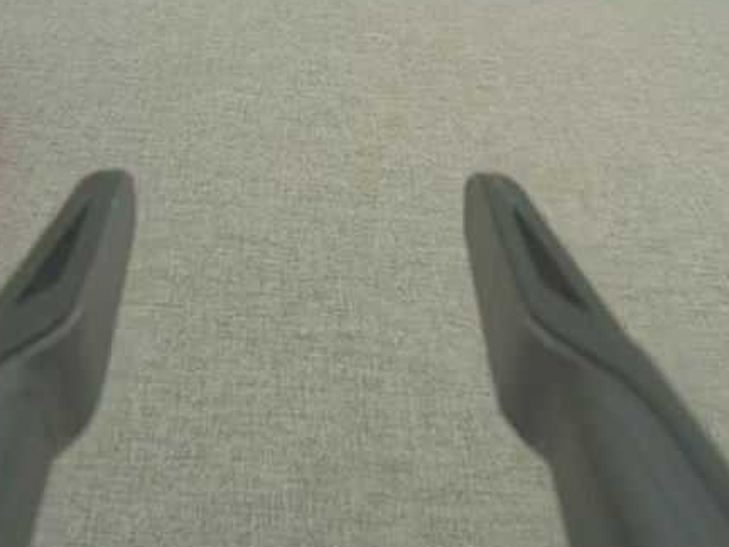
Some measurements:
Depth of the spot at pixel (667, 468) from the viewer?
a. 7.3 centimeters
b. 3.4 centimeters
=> a.
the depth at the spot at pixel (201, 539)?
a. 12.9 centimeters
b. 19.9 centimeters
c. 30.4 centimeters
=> b.
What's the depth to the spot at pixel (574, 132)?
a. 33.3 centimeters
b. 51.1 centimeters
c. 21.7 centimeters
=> a.
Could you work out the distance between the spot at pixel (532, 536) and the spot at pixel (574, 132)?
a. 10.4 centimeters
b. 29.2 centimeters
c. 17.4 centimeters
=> c.
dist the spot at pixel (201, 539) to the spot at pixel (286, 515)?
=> 2.1 centimeters
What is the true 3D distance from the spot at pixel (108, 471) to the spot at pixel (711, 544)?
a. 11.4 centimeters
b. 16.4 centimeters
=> b.
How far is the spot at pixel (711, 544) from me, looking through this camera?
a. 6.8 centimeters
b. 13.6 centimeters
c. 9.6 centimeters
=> a.
